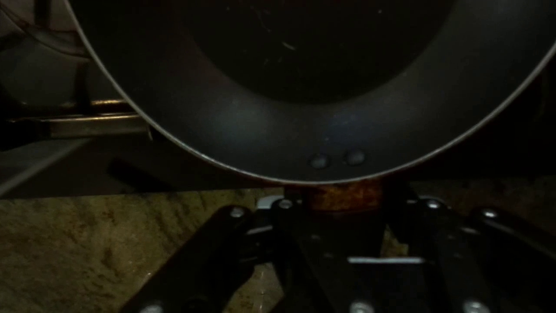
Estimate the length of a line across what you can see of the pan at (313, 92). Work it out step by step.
Actual size ~ 15.5 cm
Edges: (120, 92), (519, 92)
Size in pixels = 519 - 120 = 399 px
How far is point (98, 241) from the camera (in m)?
0.295
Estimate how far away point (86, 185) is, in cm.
26.9
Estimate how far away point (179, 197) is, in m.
0.277
